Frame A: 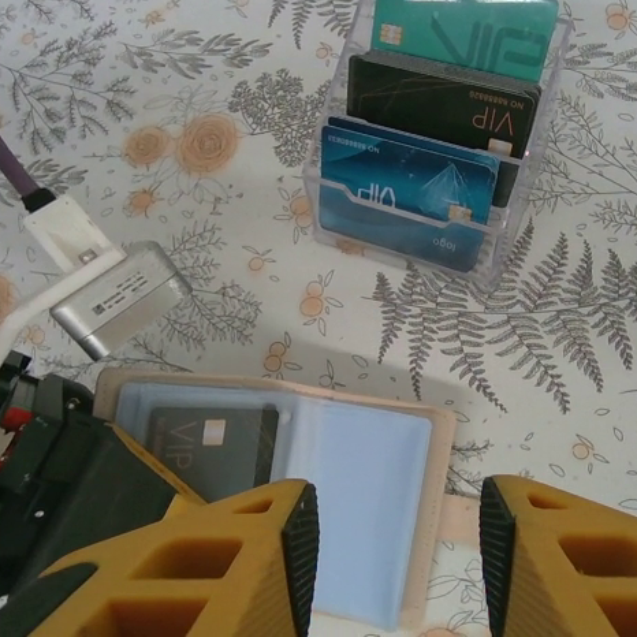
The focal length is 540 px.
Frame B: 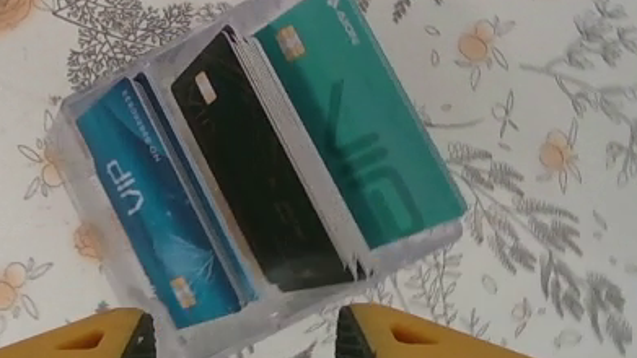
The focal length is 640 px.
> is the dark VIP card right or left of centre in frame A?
right
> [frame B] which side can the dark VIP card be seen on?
left
